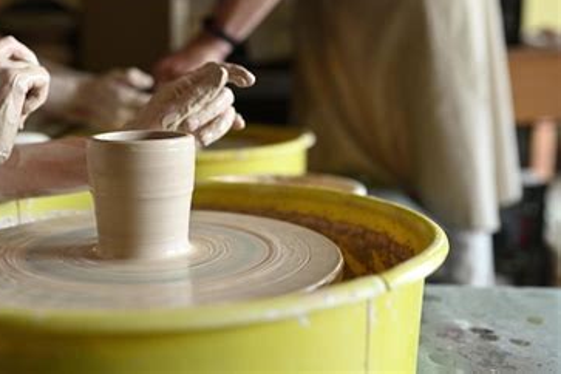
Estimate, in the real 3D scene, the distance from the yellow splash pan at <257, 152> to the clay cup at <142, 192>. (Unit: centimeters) around 50 centimeters
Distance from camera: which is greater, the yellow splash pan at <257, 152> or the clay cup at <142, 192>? the yellow splash pan
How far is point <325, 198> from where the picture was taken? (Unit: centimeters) around 125 centimeters
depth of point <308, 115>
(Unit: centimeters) around 223 centimeters
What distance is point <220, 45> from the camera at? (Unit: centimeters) around 188 centimeters
